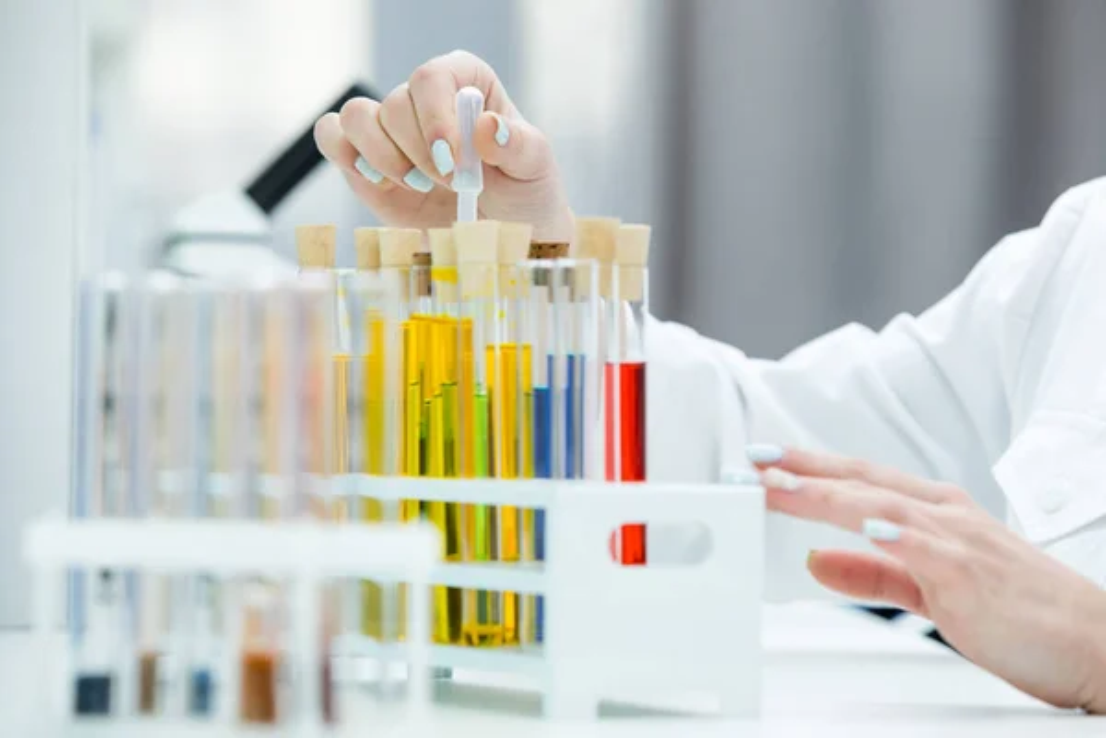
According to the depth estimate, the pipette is 1.026 m from the camera.
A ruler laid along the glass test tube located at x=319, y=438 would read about 0.134 m.
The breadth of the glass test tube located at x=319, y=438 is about 0.013 m.
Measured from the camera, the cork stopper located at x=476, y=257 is 0.885 m away.
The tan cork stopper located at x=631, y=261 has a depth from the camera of 0.925 m.
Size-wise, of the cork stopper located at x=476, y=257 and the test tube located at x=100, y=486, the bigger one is the test tube.
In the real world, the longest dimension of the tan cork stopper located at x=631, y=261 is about 0.030 m.
